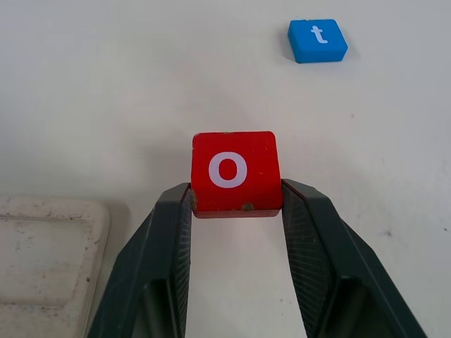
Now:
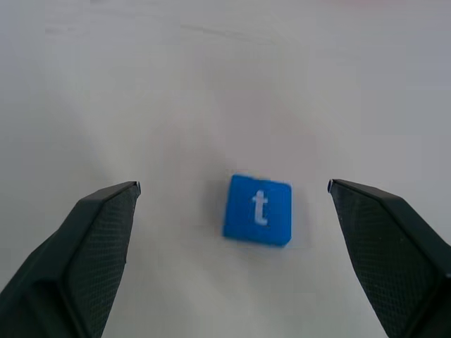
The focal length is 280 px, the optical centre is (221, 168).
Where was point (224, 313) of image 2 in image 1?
[309, 114]
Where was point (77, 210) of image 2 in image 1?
on the gripper
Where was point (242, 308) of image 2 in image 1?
[321, 108]
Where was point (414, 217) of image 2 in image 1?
on the gripper
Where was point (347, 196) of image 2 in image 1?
on the gripper
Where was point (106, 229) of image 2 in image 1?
on the gripper
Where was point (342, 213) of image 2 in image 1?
on the gripper
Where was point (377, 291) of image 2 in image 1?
on the gripper
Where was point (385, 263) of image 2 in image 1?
on the gripper
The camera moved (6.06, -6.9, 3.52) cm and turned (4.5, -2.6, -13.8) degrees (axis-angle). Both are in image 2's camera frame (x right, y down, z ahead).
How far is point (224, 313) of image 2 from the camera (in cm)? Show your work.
Same point in image 1: (309, 114)
Lens distortion: small
With the camera's turn undone = (309, 114) rotated by (-4.5, 2.6, 13.8) degrees = (330, 160)
Parallax in y = 160 - 313 = -153 px
Pixels from centre = 160 - 168 = -8 px
Depth = (focal length * move down - pixels from centre * move ahead) / parallax = (280 * (-6.9) - (-8) * 3.52) / (-153) = (-1932 - (-28.16)) / (-153) = -1903.84 / (-153) = 12.4 cm
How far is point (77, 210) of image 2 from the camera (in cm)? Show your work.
Same point in image 1: it moves with the camera, so can't triangulate
Depth by eye ~ 7.1 cm
